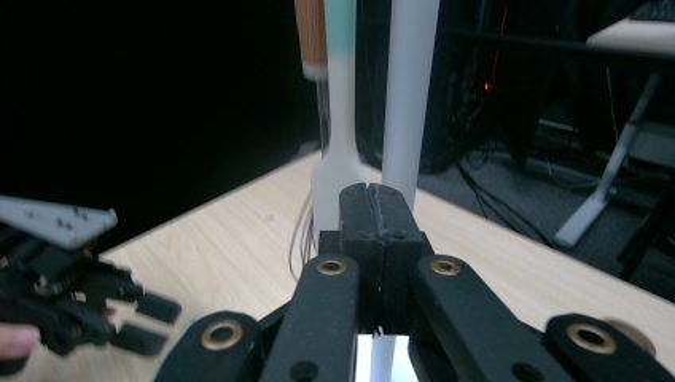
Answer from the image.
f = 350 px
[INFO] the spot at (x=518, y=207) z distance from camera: 59.6 in.
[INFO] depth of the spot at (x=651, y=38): 35.1 in.
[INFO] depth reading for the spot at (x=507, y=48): 38.6 in.
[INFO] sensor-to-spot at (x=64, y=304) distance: 10.8 in.
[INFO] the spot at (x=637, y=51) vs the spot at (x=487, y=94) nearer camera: The spot at (x=637, y=51).
